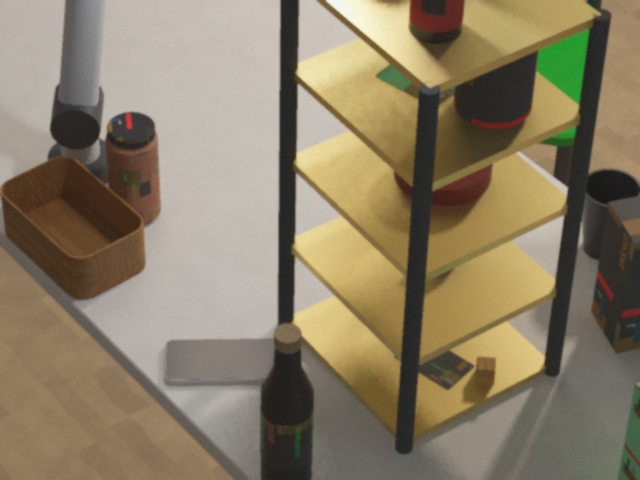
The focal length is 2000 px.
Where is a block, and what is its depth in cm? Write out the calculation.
Position in the image: (485, 370)
Opposite edges: (484, 382), (486, 357)
Size in the image = √((486 − 484)² + (382 − 357)²) = 25 px
True size ≈ 3.0 cm
Distance from the camera = focal length × true size / size in the image = 2000 × 3.0 / 25 = 240.0 cm
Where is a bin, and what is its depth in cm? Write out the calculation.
Position in the image: (73, 227)
Opposite edges: (19, 175), (129, 278)
Size in the image = √((129 − 19)² + (278 − 175)²) = 151 px
True size ≈ 20.5 cm
Distance from the camera = focal length × true size / size in the image = 2000 × 20.5 / 151 = 271.5 cm
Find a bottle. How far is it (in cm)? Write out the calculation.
Position in the image: (286, 411)
Opposite edges: (260, 401), (313, 401)
Size in the image = 313 − 260 = 53 px
True size ≈ 5.9 cm
Distance from the camera = focal length × true size / size in the image = 2000 × 5.9 / 53 = 222.6 cm
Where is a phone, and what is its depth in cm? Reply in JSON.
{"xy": [218, 361], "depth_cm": 244.3}
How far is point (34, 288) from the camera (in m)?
3.870
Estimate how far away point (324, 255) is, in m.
2.390
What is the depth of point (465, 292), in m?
2.347
